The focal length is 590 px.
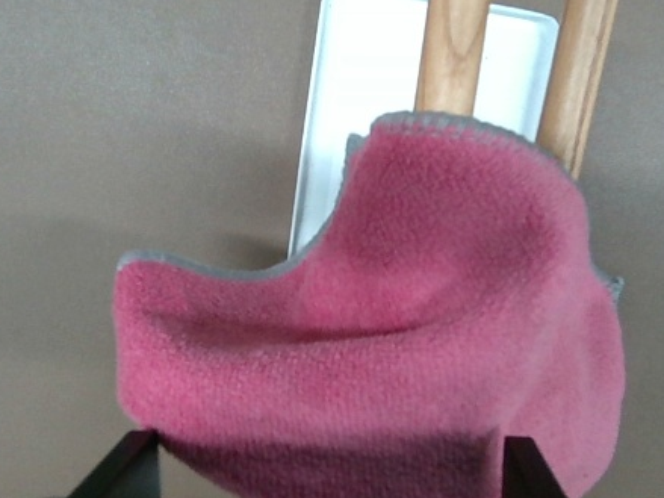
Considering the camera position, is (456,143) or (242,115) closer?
(456,143)

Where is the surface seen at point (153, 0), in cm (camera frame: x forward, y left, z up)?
(25.6, 7.6, 10.7)

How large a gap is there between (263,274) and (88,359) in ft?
0.524

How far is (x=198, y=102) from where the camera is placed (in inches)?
10.41

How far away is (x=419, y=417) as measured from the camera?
0.135 m

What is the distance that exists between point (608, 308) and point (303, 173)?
0.147 metres

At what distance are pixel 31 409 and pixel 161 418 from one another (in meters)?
0.182

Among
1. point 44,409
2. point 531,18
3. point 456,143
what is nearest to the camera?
point 456,143

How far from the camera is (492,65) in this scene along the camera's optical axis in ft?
0.862

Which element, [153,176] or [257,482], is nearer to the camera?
[257,482]

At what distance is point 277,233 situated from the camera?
0.277m

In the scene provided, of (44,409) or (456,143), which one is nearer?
(456,143)

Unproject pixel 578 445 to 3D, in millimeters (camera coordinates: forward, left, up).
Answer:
(169, -73, -58)

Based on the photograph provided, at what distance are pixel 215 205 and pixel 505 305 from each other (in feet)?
0.563

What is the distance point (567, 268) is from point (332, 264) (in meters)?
0.058

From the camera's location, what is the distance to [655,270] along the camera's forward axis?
285 mm

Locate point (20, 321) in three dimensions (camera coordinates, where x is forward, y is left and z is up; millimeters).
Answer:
(283, 145, -34)

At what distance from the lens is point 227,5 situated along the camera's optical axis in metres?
0.256

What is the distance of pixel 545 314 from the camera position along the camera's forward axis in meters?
0.135

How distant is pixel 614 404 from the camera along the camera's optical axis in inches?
7.02

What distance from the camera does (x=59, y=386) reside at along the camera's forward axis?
289 millimetres

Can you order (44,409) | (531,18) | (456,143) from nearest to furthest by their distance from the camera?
(456,143)
(531,18)
(44,409)

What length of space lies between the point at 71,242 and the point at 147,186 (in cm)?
4.4
